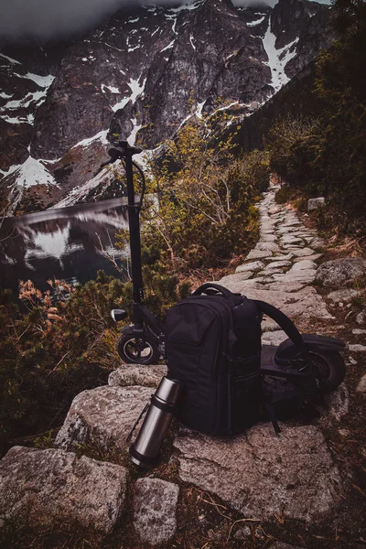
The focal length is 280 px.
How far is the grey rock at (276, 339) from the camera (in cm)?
357.7
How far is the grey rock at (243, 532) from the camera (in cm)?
154.6
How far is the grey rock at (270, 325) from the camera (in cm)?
394.0
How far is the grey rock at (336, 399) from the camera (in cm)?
233.8
